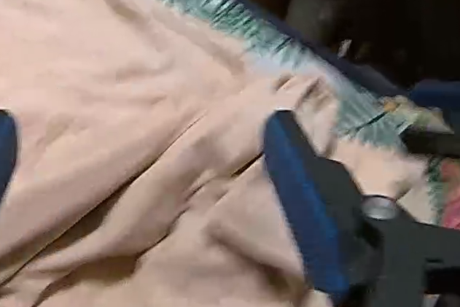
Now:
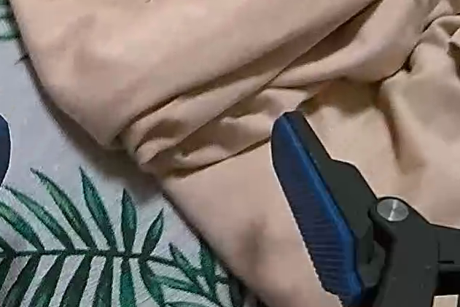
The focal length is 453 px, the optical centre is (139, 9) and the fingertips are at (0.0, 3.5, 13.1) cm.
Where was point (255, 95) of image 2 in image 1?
[4, 285]
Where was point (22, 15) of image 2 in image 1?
out of view
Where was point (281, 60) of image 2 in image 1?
[24, 254]
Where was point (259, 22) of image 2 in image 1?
out of view
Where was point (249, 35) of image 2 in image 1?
out of view
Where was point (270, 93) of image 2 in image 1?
[22, 279]
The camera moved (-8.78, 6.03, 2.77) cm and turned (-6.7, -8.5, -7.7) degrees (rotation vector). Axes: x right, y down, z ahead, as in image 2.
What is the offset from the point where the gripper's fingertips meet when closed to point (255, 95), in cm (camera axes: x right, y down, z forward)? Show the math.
Same point in image 1: (4, 285)
Lens distortion: too large to triangulate
Depth by eye ≈ 15.9 cm
Right of the camera ≈ 4.2 cm
Down from the camera ≈ 3.1 cm
From the fingertips = (right, down, depth) - fingertips = (4.2, 3.1, 15.9) - (0.0, 3.5, 13.1) = (4.2, -0.4, 2.8) cm
Between the fingers? no
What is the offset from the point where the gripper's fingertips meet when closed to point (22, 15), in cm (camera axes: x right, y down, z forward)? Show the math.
Same point in image 1: out of view, so can't triangulate
Depth by eye ≈ 18.3 cm
Right of the camera ≈ -4.9 cm
Down from the camera ≈ 0.3 cm
From the fingertips = (right, down, depth) - fingertips = (-4.9, 0.3, 18.3) - (0.0, 3.5, 13.1) = (-4.9, -3.2, 5.2) cm
Between the fingers? no
